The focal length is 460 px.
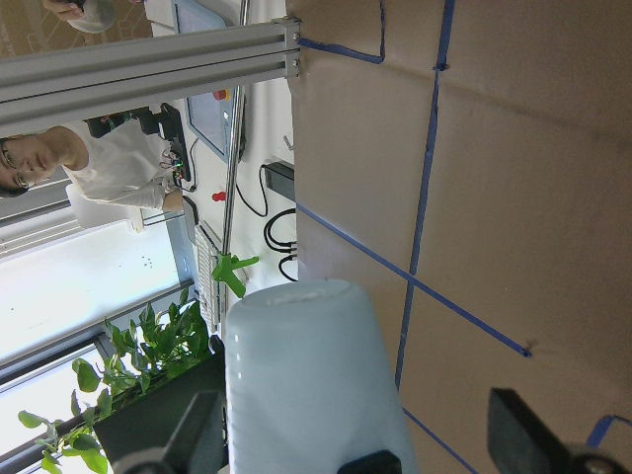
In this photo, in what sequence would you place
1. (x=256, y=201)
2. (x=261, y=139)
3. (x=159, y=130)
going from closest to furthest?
1. (x=261, y=139)
2. (x=256, y=201)
3. (x=159, y=130)

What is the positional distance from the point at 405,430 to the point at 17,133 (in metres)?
0.42

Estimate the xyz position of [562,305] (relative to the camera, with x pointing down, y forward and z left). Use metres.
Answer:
(0.062, 0.417, -0.222)

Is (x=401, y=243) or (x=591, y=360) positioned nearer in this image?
(x=591, y=360)

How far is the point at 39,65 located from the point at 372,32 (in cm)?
31.7

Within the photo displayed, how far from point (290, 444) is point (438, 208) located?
37.6 cm

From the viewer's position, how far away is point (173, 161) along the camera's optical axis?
4.104 ft

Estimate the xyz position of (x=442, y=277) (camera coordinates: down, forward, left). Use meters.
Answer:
(0.047, 0.524, -0.142)

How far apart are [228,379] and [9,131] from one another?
36.9 centimetres

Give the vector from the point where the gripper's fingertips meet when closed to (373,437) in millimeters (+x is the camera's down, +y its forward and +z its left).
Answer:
(13, 0, -8)

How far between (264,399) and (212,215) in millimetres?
1102

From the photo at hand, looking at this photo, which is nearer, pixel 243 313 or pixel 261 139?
pixel 243 313

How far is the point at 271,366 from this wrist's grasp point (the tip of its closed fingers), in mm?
31

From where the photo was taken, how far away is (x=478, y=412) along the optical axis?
1.839 ft

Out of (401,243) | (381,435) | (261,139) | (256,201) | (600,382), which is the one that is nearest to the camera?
(381,435)

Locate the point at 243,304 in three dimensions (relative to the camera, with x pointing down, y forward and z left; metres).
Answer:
(0.026, 0.179, 0.029)

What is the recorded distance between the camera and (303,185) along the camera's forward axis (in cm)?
68.2

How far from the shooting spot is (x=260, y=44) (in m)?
0.53

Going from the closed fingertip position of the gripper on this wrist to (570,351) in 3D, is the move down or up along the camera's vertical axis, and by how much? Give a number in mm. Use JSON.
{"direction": "down", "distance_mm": 49}

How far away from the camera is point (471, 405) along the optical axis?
0.57 m

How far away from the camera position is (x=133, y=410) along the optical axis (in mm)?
896

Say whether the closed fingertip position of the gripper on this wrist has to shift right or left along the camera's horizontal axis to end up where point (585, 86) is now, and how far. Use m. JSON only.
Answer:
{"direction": "right", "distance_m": 0.184}

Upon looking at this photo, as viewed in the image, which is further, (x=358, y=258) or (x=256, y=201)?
(x=256, y=201)

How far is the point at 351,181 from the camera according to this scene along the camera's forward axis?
592mm

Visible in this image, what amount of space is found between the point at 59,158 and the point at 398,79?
1.31m

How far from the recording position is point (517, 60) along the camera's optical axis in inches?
14.51

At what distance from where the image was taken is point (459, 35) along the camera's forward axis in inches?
15.76
